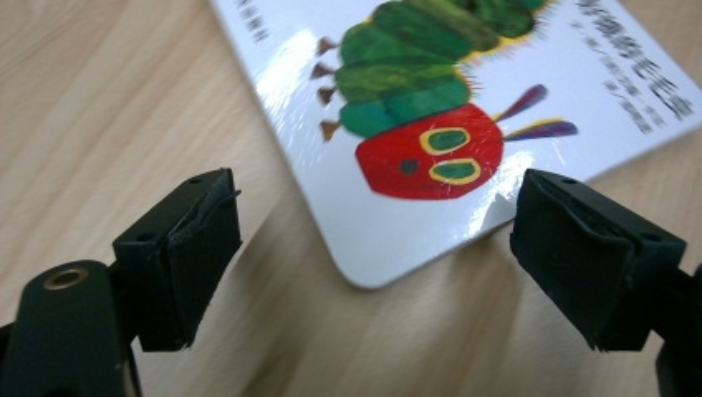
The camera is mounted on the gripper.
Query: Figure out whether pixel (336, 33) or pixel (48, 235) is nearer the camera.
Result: pixel (48, 235)
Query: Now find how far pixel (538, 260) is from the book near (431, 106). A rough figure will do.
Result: approximately 6cm
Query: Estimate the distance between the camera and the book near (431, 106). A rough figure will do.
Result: approximately 12cm
